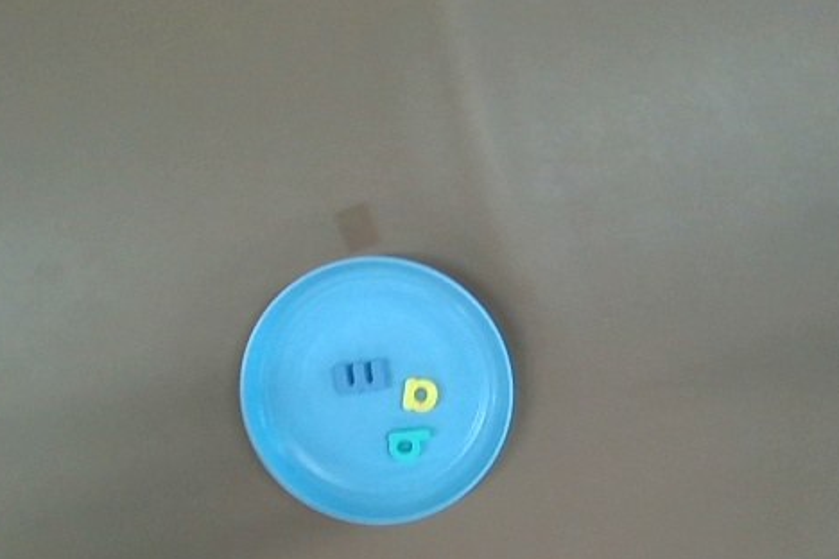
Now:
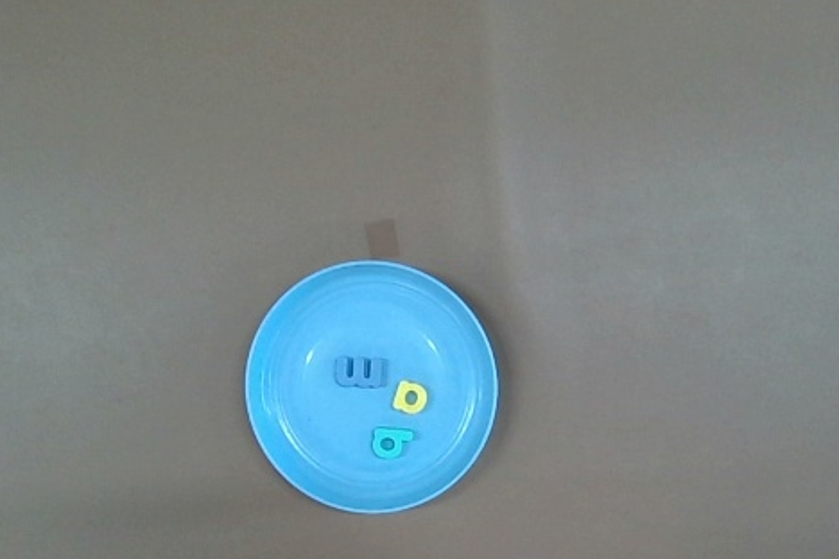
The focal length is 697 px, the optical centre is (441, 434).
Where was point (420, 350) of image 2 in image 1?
[422, 342]
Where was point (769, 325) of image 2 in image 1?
[792, 248]
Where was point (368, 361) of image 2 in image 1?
[368, 363]
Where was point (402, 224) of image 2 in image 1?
[377, 207]
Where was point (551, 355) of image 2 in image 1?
[561, 322]
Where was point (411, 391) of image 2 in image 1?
[419, 388]
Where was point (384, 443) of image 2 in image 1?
[401, 446]
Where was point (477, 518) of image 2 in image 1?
[510, 502]
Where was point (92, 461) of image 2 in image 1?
[100, 515]
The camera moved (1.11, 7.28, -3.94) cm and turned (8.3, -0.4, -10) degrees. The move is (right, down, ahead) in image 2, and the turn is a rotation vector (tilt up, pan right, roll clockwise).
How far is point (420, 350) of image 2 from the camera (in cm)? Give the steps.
Match in image 1: (422, 342)
Lens distortion: small
Corrected for the turn = (422, 342) rotated by (-8.3, 0.4, 10) degrees = (434, 442)
Shift in y = 442 − 350 = 92 px
Pixels from centre = 442 − 434 = 8 px
Depth = (focal length × move down − pixels from centre × move ahead) / shift = (697 × 7.28 − 8 × (-3.94)) / 92 = (5074.16 − (-31.52)) / 92 = 5105.68 / 92 = 55.5 cm
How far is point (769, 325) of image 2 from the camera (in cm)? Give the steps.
Match in image 1: (792, 248)
Lens distortion: small
Corrected for the turn = (792, 248) rotated by (-8.3, 0.4, 10) degrees = (808, 414)
Shift in y = 414 − 325 = 89 px
Pixels from centre = 414 − 434 = -20 px
Depth = (focal length × move down − pixels from centre × move ahead) / shift = (697 × 7.28 − (-20) × (-3.94)) / 89 = (5074.16 − 78.8) / 89 = 4995.36 / 89 = 56.1 cm
